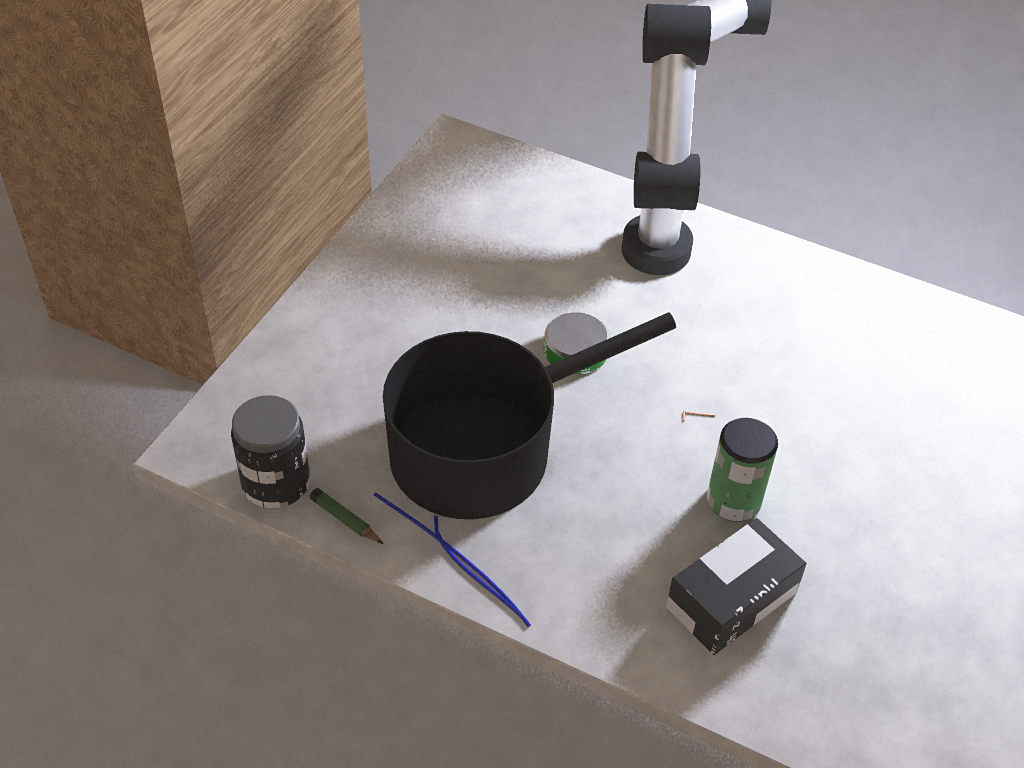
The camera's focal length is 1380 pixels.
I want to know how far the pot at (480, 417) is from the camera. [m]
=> Roughly 1.72 metres.
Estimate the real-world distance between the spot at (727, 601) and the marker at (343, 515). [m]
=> ~0.45 metres
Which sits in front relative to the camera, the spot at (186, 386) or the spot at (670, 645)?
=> It looks like the spot at (670, 645) is nearer.
